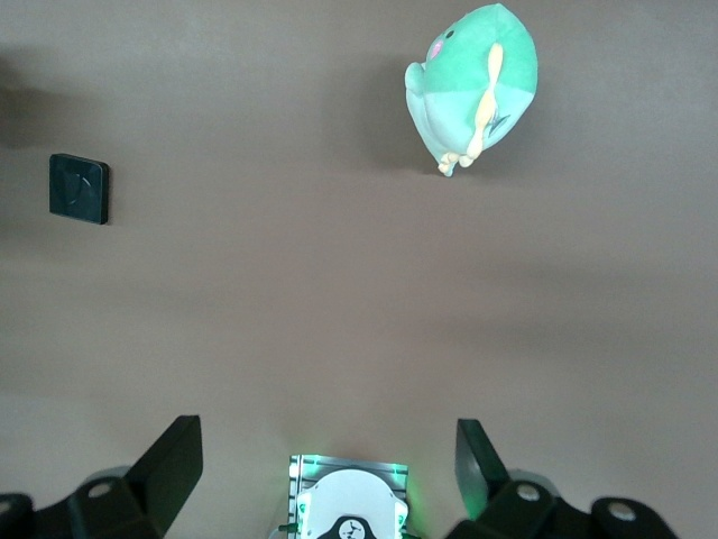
Does the plush lie on the left-hand or right-hand side of the gripper? Right
After going 40cm forward, am I still short of the plush? Nope
wrist view, how much up or down to line the jaws with the plush, in cm? 19.1cm up
